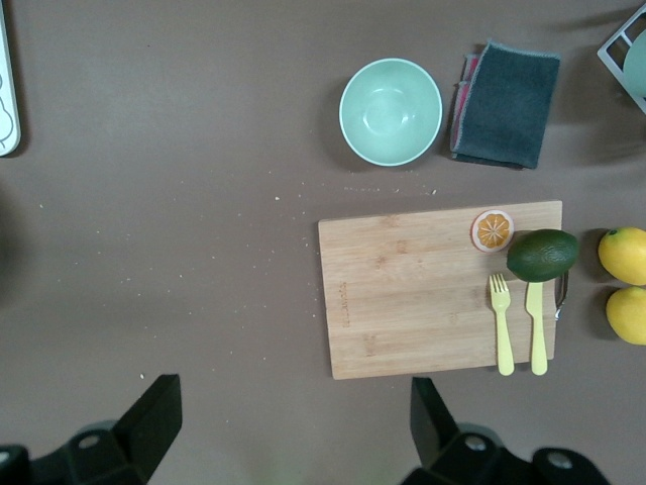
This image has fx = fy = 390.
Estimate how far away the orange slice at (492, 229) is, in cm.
52.9
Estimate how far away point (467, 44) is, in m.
0.490
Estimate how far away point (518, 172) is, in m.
0.525
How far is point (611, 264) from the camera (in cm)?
52.0
